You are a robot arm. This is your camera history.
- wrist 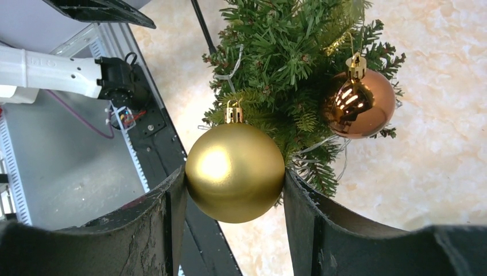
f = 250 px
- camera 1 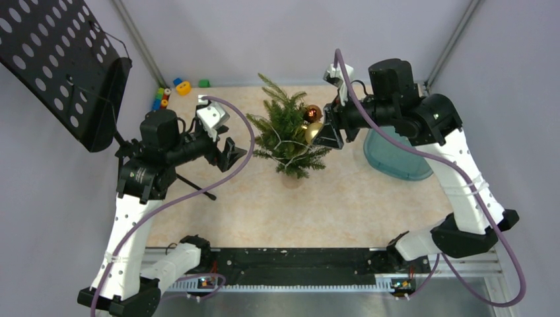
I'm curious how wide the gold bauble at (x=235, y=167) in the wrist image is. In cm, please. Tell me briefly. 5.4cm
